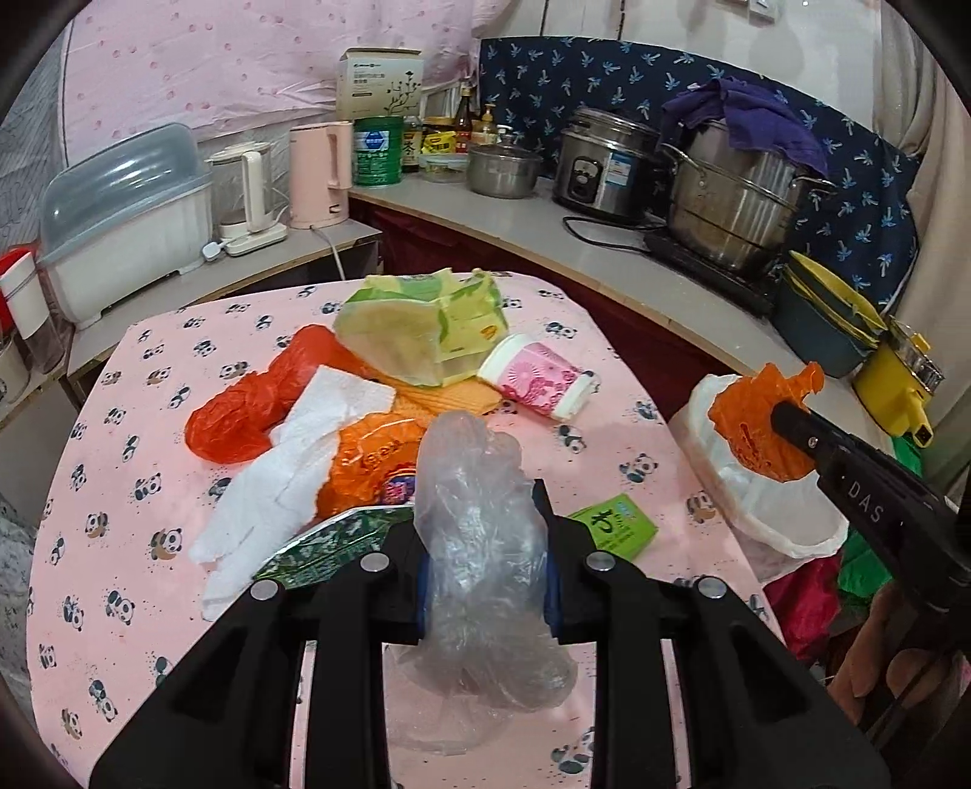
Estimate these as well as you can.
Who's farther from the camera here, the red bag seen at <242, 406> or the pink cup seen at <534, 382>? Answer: the pink cup
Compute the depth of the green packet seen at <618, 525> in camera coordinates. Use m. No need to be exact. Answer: 0.23 m
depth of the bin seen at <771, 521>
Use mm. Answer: 240 mm
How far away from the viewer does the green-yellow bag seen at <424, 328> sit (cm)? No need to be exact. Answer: 27 cm
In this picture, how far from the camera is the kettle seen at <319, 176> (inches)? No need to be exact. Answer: 25 in
